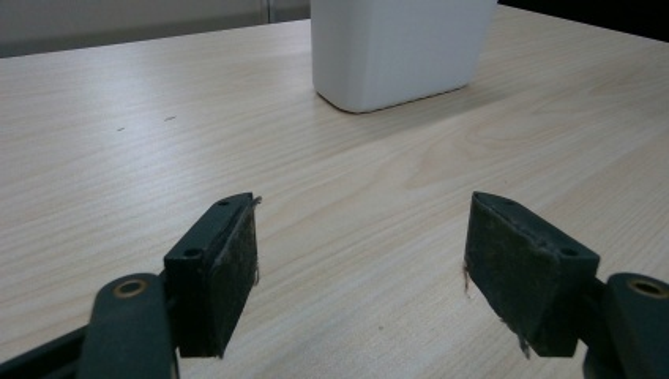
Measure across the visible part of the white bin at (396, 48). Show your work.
Real size ≈ 13.9 cm
Opposite edges: (313, 56), (477, 56)
Size in the image = 477 − 313 = 164 px
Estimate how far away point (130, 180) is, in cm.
19.1
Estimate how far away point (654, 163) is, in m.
0.232
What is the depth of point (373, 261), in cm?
15.6
